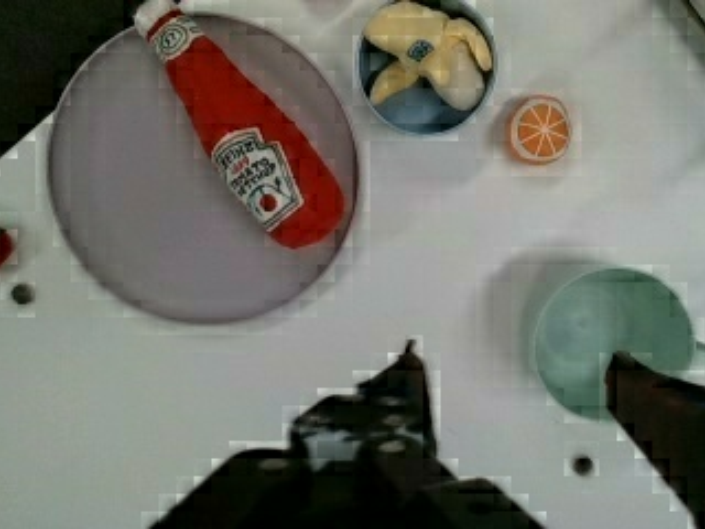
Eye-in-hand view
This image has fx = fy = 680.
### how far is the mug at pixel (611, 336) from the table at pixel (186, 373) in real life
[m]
0.360

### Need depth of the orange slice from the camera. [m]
0.567

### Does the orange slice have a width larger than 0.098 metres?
No.

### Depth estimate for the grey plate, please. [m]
0.570

